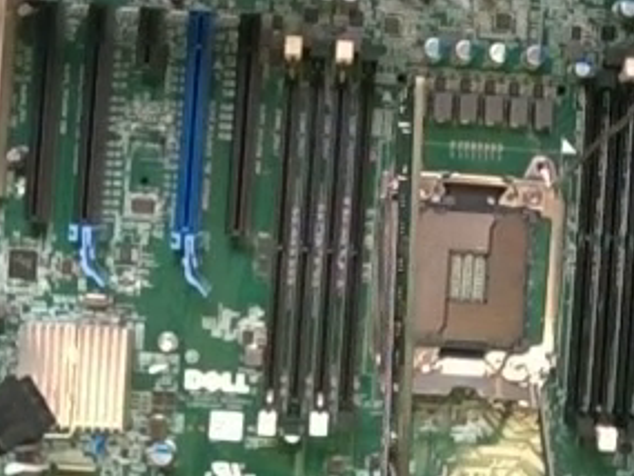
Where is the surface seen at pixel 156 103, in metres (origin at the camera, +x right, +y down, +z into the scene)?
(-0.066, -0.056, 0.360)

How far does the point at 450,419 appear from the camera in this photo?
36.6 centimetres

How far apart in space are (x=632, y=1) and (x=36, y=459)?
0.309 m

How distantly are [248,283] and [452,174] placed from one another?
0.312 feet

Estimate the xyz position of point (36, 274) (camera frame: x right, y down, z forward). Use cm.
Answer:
(-11.5, 1.5, 36.2)

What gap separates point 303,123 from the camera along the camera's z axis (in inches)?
14.14

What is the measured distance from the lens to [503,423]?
0.366 m

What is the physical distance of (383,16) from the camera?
35.9 cm

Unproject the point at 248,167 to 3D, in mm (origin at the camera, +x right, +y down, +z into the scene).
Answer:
(-28, -29, 358)

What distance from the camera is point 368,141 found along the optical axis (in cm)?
35.9

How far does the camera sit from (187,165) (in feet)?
1.156

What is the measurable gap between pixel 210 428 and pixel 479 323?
4.68 inches

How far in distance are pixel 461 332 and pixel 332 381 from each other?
0.186 ft

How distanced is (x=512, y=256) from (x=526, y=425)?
0.070 m

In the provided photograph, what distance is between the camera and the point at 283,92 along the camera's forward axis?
0.359 m

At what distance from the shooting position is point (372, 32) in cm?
36.0

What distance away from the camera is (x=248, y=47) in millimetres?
351

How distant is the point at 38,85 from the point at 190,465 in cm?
16.8
